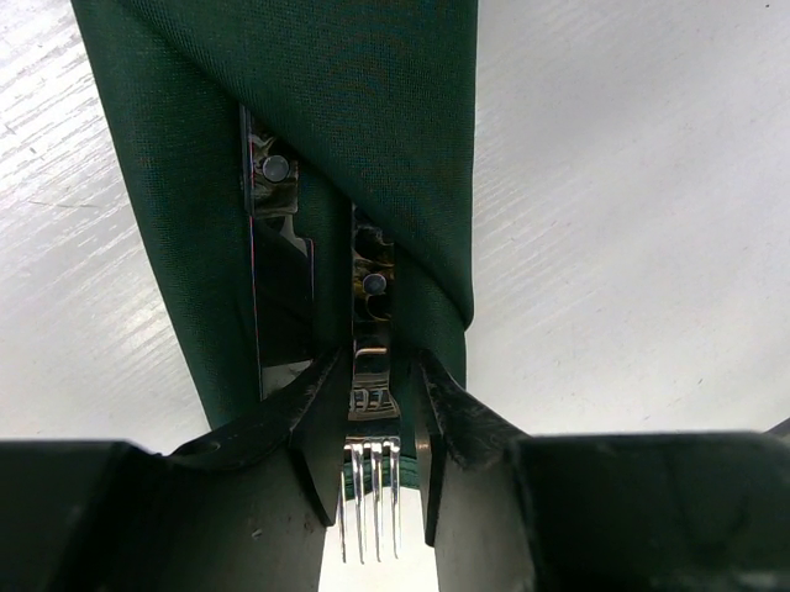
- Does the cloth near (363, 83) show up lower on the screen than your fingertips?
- No.
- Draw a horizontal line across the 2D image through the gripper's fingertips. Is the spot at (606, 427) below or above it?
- The spot at (606, 427) appears below the gripper's fingertips in the 2D image.
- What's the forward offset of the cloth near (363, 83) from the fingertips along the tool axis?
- 0.023m more.
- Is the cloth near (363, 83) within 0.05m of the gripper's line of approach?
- No
